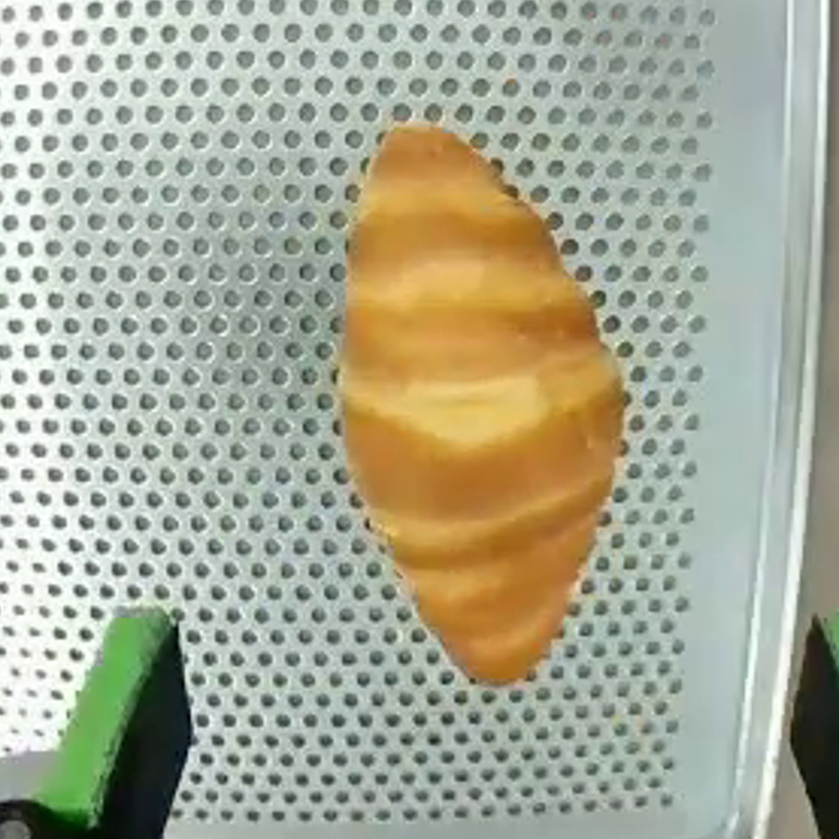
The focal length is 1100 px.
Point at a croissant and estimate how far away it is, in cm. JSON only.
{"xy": [483, 398], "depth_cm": 24.5}
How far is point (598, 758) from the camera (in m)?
0.319
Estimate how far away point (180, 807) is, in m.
0.312
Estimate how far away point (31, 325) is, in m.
0.282
